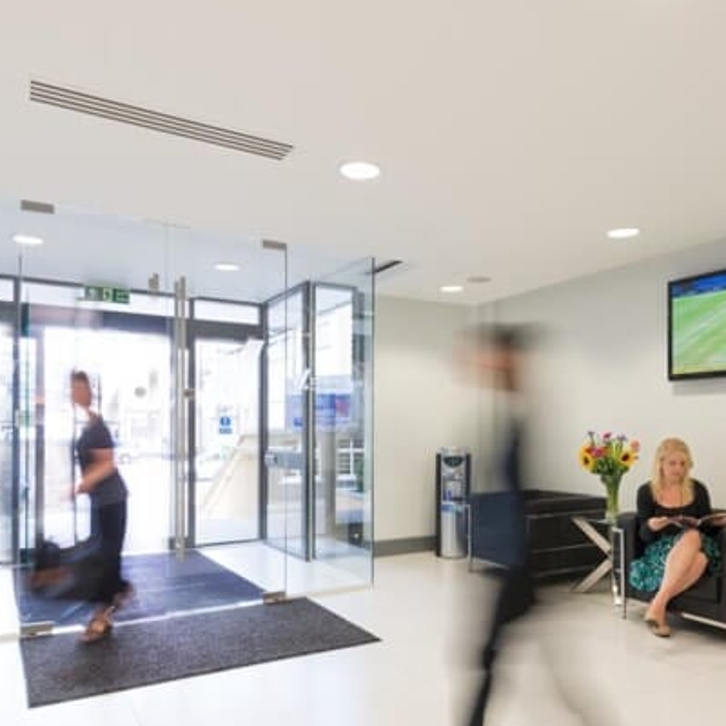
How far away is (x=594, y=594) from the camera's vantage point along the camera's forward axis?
5125mm

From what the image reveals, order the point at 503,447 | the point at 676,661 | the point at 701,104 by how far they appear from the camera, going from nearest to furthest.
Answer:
the point at 503,447, the point at 701,104, the point at 676,661

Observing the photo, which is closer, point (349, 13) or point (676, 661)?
point (349, 13)

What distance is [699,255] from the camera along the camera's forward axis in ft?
17.0

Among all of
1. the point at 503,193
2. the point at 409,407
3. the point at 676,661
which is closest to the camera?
the point at 676,661

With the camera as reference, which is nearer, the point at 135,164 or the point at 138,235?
the point at 135,164

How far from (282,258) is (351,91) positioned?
2848 millimetres

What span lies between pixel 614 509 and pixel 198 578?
3.68 metres

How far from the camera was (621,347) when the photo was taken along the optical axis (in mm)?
5816

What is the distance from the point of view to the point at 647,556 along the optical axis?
4.30m

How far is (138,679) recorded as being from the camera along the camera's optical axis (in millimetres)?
3450

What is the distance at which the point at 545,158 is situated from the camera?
3595 mm

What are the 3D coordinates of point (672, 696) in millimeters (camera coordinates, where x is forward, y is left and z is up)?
(3010, -1573, -1692)

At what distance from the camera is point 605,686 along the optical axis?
3124mm

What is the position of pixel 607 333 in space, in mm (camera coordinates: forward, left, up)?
(5991, -2307, 271)

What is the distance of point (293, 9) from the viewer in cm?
245

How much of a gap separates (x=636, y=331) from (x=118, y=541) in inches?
180

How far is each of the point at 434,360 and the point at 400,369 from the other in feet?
1.54

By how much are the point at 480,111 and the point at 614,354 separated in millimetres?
3474

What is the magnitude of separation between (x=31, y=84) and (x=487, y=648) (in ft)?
9.76

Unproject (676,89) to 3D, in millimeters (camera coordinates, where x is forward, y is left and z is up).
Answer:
(2843, -1360, 1170)

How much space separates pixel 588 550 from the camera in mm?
5507

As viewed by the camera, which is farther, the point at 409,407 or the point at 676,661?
the point at 409,407
